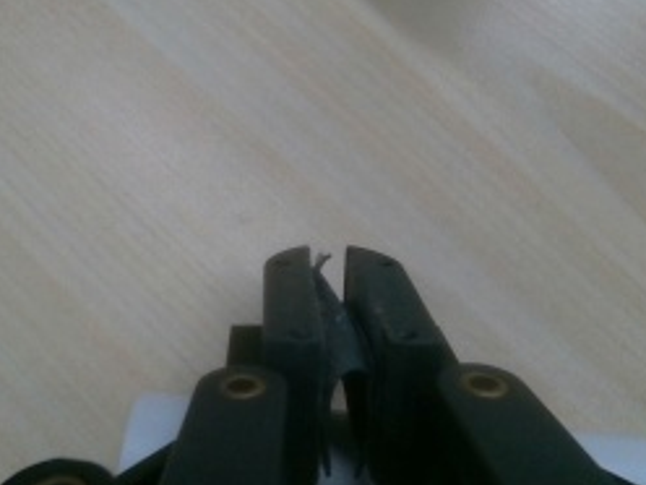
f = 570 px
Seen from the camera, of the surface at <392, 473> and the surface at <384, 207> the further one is the surface at <384, 207>.
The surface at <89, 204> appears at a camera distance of 123 mm.
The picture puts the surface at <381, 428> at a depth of 77 mm.
